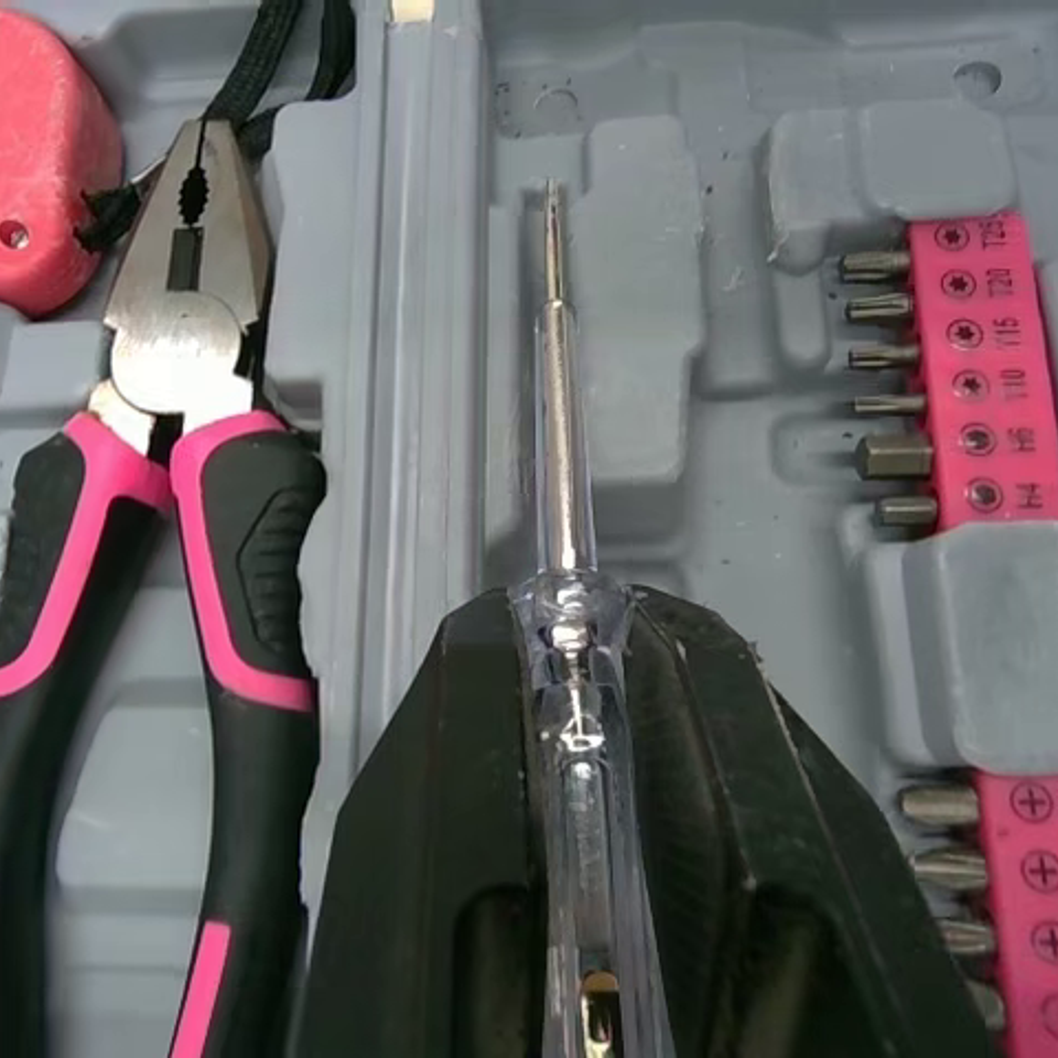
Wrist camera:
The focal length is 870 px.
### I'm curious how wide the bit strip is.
1.7 centimetres

